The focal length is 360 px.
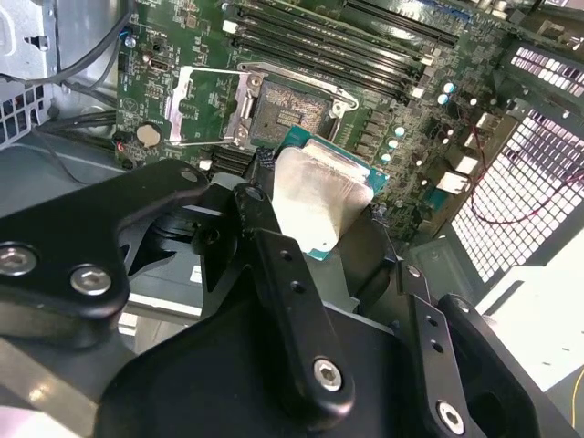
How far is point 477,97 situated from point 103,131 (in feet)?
1.084

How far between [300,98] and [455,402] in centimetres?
26.3

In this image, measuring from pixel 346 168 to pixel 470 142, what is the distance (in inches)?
8.12

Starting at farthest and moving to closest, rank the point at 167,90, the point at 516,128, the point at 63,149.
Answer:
the point at 63,149 → the point at 167,90 → the point at 516,128

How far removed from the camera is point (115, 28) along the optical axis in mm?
246

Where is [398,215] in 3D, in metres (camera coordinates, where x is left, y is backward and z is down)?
(-0.109, -0.365, -0.002)

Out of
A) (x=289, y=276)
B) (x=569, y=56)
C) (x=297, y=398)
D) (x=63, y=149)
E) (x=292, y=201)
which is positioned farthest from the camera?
(x=63, y=149)

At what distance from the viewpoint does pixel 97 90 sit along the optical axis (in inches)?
12.43

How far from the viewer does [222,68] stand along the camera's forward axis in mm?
286

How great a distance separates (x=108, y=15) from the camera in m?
0.278

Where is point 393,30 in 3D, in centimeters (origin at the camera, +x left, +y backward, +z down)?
(-7.6, -26.5, -13.8)

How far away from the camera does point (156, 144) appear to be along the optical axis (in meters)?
0.324

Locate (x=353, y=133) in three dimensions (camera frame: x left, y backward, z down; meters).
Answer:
(-0.055, -0.316, -0.073)

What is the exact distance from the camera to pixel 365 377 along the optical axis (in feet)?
0.236

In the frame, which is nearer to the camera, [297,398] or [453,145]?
[297,398]

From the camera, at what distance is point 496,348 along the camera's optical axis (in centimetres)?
10.0

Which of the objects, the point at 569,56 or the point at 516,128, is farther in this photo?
the point at 516,128

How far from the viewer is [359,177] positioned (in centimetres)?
14.5

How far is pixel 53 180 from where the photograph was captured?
0.298 m

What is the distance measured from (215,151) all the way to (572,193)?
0.864ft

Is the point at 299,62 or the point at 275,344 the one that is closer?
the point at 275,344

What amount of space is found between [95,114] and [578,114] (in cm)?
35.8

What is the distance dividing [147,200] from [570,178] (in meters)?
0.241
